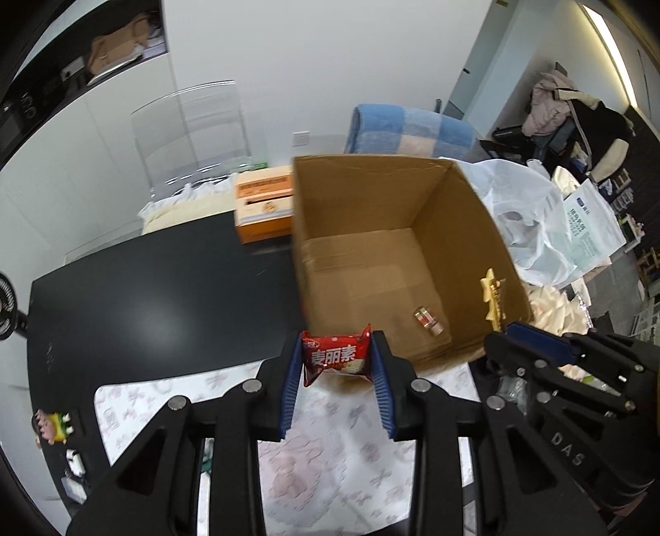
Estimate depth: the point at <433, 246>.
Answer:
18.7 in
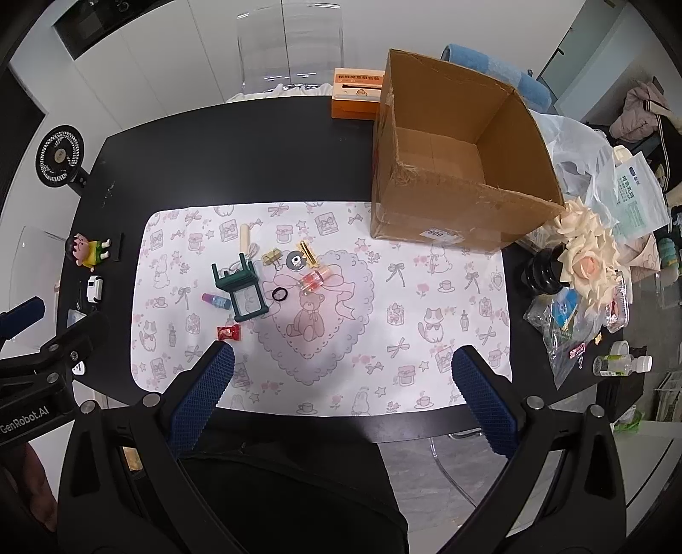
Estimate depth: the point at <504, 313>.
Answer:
17.8 in
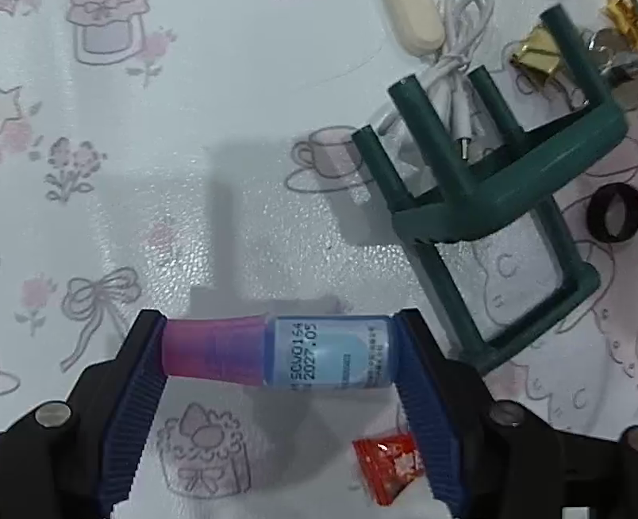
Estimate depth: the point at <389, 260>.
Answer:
6.6 in
